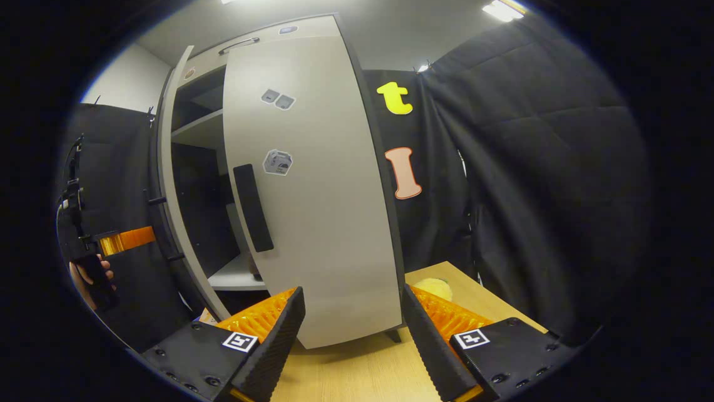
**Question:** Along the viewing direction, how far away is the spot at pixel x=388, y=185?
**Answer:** approximately 13.3 in

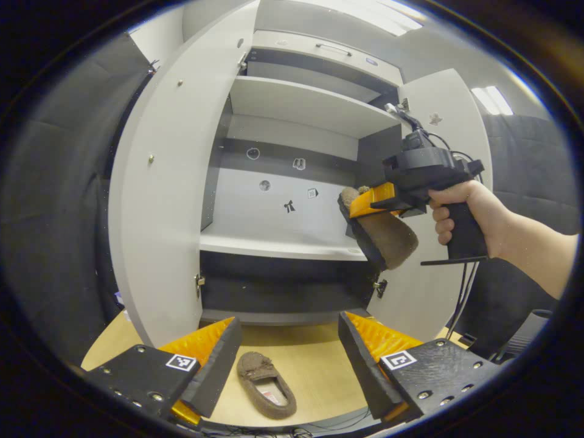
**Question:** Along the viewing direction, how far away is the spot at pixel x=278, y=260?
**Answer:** approximately 25.1 in

